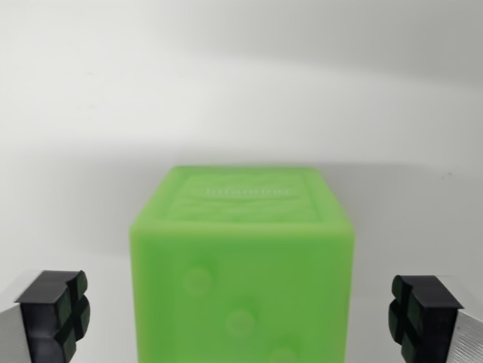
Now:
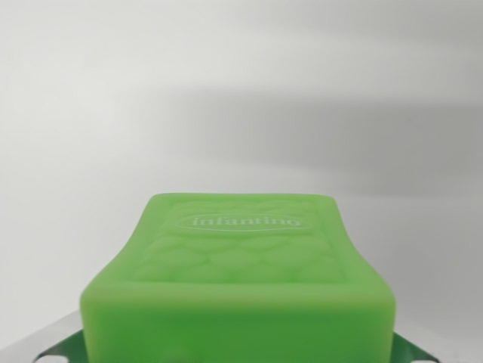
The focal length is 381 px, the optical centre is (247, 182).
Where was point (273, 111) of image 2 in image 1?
[213, 149]
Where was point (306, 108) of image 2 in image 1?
[271, 146]
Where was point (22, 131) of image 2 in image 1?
out of view
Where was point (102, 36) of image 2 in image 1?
out of view
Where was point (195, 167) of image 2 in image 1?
[77, 239]
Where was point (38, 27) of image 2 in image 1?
out of view
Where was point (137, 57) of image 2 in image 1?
out of view
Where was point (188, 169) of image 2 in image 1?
[64, 241]
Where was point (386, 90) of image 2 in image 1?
[415, 121]
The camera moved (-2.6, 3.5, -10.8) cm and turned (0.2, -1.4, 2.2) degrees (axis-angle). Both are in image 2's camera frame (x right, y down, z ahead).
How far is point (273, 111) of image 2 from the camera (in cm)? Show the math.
Same point in image 1: (213, 149)
Lens distortion: small
With the camera's turn undone = (213, 149) rotated by (-0.2, 1.4, -2.2) degrees = (221, 152)
Shift in x = 221 − 273 = -52 px
Pixels from centre = 221 − 247 = -26 px
Depth = (focal length × move right − pixels from centre × move ahead) / shift = (381 × (-2.6) − (-26) × (-10.8)) / (-52) = (-990.6 − 280.8) / (-52) = -1271.4 / (-52) = 24.5 cm
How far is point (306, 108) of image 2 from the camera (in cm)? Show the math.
Same point in image 1: (271, 146)
Lens distortion: small
With the camera's turn undone = (271, 146) rotated by (-0.2, 1.4, -2.2) degrees = (279, 146)
Shift in y = 146 − 108 = 38 px
Pixels from centre = 146 − 182 = -36 px
Depth = (focal length × move down − pixels from centre × move ahead) / shift = (381 × 3.5 − (-36) × (-10.8)) / 38 = (1333.5 − 388.8) / 38 = 944.7 / 38 = 24.9 cm
